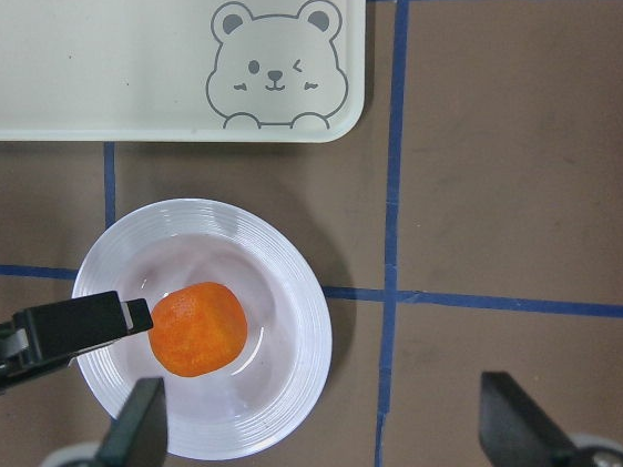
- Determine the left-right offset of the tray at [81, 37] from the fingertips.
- Left by 182 mm
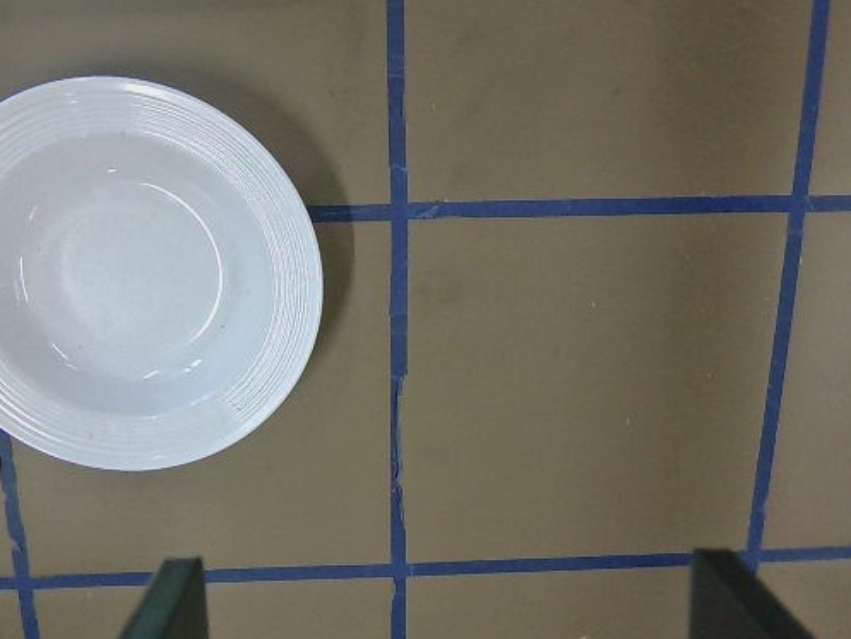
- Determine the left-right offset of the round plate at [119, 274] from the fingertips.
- Left by 166 mm
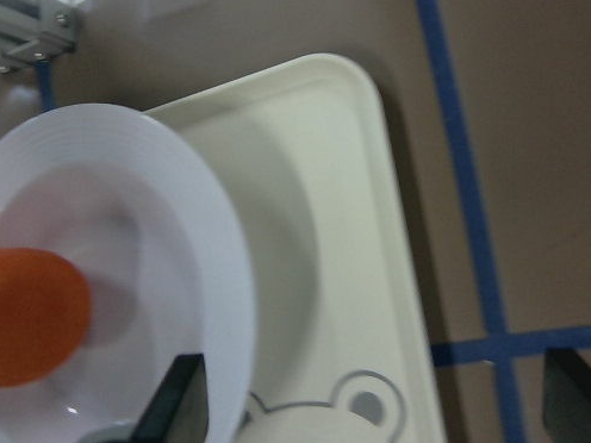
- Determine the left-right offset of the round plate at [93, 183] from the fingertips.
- Left by 141 mm
